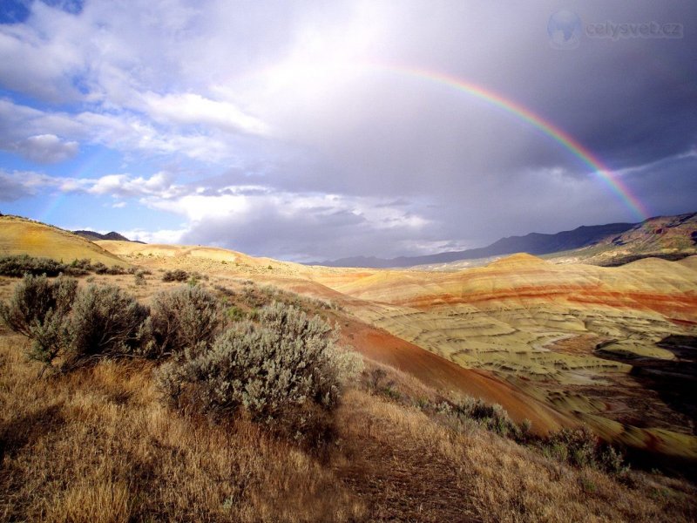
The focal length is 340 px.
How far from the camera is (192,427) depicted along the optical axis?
16.6 ft

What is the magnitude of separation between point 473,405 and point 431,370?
9.12 meters

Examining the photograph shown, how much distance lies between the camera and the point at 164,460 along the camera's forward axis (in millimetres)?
4238

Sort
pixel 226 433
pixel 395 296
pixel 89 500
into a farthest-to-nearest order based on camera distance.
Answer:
1. pixel 395 296
2. pixel 226 433
3. pixel 89 500

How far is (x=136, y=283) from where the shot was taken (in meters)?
20.7

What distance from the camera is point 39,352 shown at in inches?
249

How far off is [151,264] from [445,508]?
64.9m

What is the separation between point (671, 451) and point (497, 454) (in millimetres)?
23479

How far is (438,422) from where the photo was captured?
26.9ft

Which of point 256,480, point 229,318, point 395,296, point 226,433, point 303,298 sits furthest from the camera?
point 395,296

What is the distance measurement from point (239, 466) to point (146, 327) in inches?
185

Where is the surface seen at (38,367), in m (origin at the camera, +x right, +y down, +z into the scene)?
(-5.55, 1.90, 6.09)

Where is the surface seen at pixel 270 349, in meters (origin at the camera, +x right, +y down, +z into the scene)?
(-1.53, 1.72, 6.68)

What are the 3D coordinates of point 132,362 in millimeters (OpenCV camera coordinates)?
(-4534, 2116, 7145)

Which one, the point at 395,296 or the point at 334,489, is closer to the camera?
the point at 334,489

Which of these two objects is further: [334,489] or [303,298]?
[303,298]

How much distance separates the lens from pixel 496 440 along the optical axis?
816 cm

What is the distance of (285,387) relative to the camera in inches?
239

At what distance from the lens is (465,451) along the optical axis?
640 cm

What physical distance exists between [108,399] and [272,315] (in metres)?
4.49

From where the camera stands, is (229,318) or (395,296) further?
(395,296)

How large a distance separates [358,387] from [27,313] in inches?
346

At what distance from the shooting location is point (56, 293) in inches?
357
